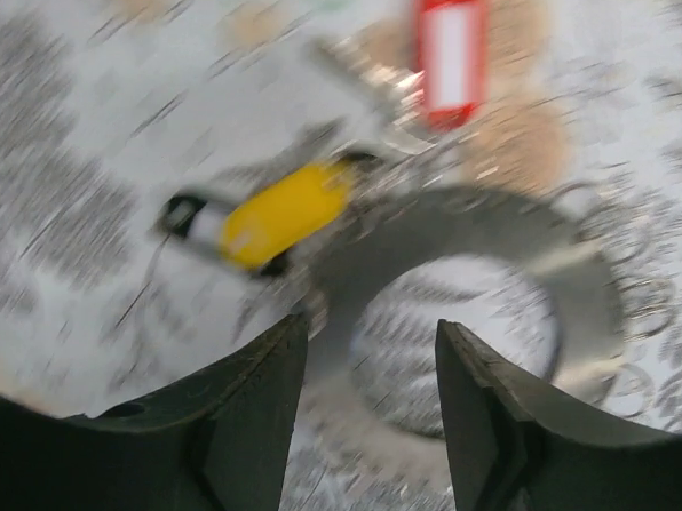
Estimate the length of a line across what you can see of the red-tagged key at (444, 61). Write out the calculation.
Physical size ~ 2.2 cm
Edge pixels: (418, 61), (484, 61)
Size in the image = 484 - 418 = 66 px
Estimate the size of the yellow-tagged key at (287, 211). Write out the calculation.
Physical size ~ 5.3 cm
Edge pixels: (222, 254), (348, 173)
Size in the image = sqrt((348 - 222)**2 + (254 - 173)**2) = 150 px
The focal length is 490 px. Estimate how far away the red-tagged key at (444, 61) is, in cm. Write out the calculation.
Distance from the camera = focal length * physical size / size in the image = 490 * 2.2 / 66 = 16.3 cm
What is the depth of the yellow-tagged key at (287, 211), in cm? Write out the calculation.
Distance from the camera = focal length * physical size / size in the image = 490 * 5.3 / 150 = 17.3 cm
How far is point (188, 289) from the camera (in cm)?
19.2
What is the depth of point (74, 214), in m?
0.18
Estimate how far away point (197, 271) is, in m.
0.19
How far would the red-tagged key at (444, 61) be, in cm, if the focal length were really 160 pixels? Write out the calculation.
Distance from the camera = focal length * physical size / size in the image = 160 * 2.2 / 66 = 5.3 cm
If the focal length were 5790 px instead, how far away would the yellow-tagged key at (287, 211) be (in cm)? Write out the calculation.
Distance from the camera = focal length * physical size / size in the image = 5790 * 5.3 / 150 = 204.6 cm
